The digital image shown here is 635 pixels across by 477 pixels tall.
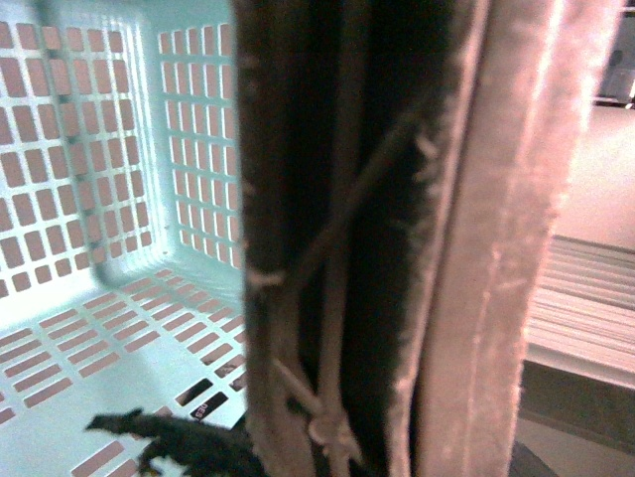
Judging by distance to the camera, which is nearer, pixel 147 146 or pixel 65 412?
pixel 65 412

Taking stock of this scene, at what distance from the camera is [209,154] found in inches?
11.64

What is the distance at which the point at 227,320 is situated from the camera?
29.6cm

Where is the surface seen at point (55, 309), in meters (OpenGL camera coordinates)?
(-0.196, -0.049, -0.293)

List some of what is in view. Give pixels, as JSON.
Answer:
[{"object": "handle", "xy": [397, 248]}]

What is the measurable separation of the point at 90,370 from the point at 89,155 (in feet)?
0.490

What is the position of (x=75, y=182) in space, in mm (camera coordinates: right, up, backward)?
(-174, 44, -283)

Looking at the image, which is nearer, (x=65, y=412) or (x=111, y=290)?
(x=65, y=412)

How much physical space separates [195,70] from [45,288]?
0.193 meters

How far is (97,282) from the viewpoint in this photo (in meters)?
0.316

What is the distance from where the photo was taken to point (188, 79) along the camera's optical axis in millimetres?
283

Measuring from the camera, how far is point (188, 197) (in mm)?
323

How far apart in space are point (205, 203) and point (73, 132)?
10.1 cm

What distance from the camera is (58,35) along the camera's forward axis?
248 mm

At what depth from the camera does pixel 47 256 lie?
0.930 ft

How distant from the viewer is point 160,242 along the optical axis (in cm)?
34.4

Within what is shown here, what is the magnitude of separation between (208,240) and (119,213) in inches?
2.86
